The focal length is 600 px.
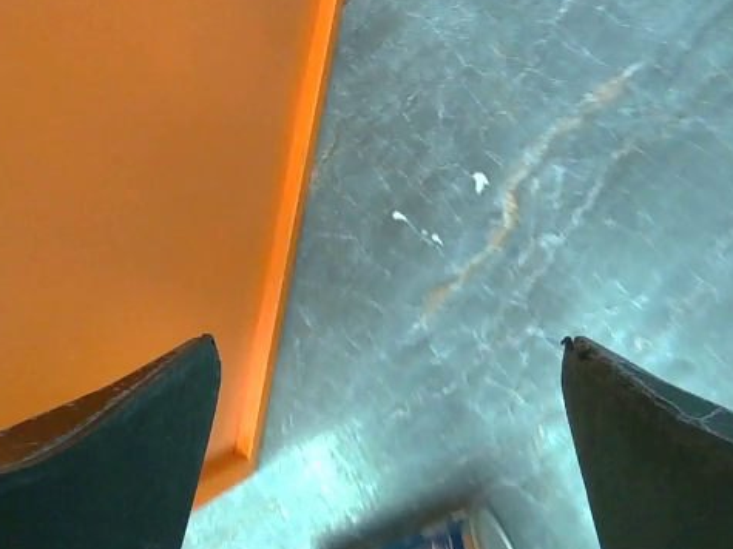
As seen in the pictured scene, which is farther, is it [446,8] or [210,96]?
[446,8]

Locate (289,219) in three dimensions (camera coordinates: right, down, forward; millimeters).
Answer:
(-42, -30, 336)

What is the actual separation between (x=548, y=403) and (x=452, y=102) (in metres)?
0.169

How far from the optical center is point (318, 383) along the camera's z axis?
33.8cm

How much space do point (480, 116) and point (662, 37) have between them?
10.0 centimetres

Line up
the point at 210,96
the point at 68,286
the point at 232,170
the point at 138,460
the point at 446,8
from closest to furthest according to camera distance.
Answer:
the point at 138,460 < the point at 68,286 < the point at 210,96 < the point at 232,170 < the point at 446,8

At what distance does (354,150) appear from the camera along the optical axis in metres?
0.342

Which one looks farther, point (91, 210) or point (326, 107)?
point (326, 107)

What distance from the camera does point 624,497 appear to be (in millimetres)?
108

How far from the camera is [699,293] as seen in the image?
29.2 cm

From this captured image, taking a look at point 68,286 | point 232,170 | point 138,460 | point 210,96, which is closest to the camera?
point 138,460

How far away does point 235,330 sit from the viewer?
316 millimetres

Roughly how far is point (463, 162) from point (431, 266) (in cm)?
5.9

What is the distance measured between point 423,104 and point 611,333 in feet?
0.522

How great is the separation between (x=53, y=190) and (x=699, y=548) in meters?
0.196

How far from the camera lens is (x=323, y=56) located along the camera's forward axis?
33.7cm

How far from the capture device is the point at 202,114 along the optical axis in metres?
0.258

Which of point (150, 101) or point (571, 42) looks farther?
point (571, 42)

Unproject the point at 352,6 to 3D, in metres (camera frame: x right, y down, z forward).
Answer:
(-0.008, -0.153, 0.348)

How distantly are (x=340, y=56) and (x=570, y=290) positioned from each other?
0.184 meters

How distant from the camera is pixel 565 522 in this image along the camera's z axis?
301 millimetres

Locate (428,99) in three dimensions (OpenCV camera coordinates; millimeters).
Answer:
(34, -97, 333)

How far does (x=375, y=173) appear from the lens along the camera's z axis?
33.8 cm
